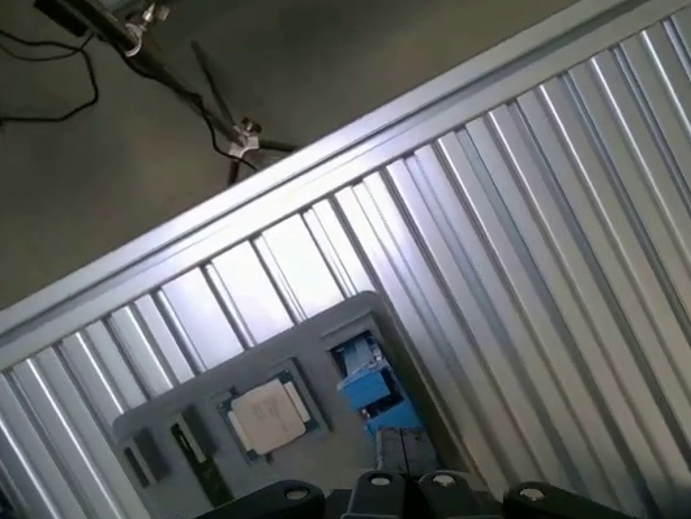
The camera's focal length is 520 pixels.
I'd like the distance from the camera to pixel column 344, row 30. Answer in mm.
1158 mm
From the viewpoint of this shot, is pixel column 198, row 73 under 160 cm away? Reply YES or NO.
YES
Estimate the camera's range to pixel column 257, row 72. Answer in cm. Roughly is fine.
116 cm
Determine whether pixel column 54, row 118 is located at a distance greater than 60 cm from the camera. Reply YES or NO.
YES
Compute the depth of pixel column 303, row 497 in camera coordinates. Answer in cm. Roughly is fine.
10 cm
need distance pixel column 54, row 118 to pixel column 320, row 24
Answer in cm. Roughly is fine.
64 cm
